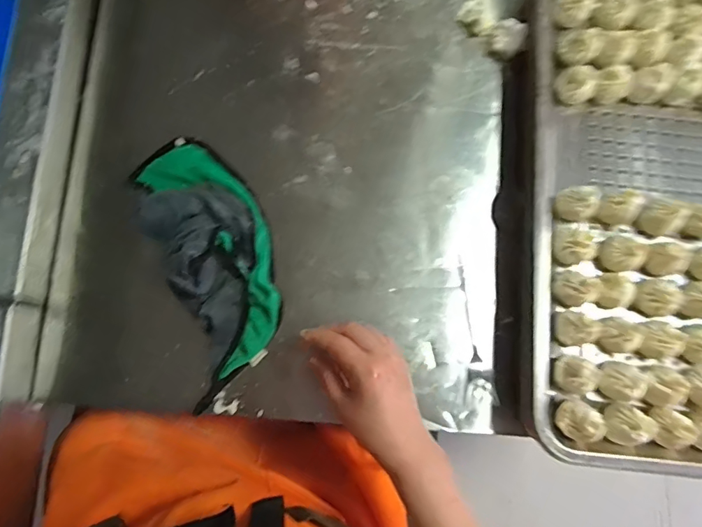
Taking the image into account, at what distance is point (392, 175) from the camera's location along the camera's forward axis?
0.569 metres

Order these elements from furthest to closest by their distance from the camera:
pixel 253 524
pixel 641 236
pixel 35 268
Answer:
pixel 641 236 > pixel 35 268 > pixel 253 524

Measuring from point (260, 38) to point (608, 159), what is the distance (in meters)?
0.443

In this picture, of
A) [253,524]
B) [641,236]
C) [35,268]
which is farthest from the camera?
[641,236]

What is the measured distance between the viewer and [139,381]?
48.8 centimetres

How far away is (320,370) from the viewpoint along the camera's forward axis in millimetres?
437

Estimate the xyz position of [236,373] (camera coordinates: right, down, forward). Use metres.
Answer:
(-0.126, 0.121, 0.494)

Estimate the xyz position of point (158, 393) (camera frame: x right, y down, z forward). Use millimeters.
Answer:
(-212, 143, 488)

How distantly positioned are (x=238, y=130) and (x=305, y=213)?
5.25 inches

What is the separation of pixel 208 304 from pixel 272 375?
0.354 ft

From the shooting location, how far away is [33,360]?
474 mm

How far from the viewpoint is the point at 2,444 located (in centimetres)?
44.2

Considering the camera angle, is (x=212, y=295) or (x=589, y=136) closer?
(x=212, y=295)

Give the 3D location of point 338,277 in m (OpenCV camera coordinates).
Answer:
(-0.016, 0.017, 0.537)

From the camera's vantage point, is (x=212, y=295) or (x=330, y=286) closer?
(x=212, y=295)

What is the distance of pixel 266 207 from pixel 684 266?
45.2 centimetres

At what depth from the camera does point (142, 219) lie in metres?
0.486

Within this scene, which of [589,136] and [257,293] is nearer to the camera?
[257,293]

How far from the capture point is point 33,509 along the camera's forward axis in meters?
0.493

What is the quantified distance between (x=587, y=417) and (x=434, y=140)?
0.344 meters

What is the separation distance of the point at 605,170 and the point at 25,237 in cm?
64.2

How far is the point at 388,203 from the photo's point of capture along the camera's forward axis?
22.04 inches

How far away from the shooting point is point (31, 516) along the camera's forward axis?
49.2cm
